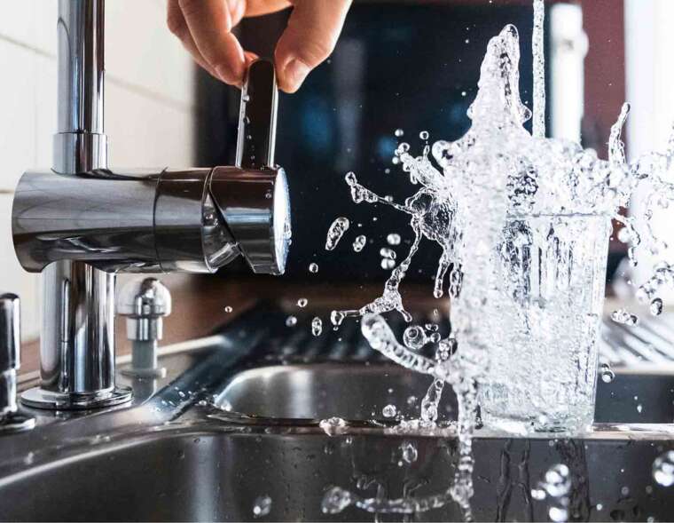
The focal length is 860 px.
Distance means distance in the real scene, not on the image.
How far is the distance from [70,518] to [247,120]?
281 millimetres

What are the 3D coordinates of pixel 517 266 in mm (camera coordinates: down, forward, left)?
(4, 605, -127)

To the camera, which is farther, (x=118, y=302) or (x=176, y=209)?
(x=118, y=302)

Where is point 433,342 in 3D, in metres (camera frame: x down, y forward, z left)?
(0.10, 1.05, -0.12)

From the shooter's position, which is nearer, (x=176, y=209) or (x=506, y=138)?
(x=176, y=209)

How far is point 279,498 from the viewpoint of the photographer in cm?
56

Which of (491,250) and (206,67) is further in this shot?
(206,67)

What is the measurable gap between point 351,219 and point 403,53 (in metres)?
0.30

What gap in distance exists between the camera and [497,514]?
0.54m

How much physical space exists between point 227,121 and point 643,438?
1.04 meters

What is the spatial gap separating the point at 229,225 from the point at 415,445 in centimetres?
18

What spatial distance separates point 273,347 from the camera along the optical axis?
3.17ft

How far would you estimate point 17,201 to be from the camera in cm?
53

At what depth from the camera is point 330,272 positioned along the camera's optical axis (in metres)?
1.45

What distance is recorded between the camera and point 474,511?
546 millimetres

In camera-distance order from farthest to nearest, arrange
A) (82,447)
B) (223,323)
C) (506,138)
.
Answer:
(223,323) > (506,138) > (82,447)

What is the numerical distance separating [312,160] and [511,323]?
90 cm

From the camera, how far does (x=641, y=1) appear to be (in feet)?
4.91

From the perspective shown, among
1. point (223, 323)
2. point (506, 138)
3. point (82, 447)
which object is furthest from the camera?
point (223, 323)

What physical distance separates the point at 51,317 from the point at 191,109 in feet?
2.93

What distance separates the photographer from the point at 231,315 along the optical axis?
1.12m

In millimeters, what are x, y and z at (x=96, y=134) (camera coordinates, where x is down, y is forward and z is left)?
(-84, 570, 160)

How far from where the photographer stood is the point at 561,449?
1.80 feet
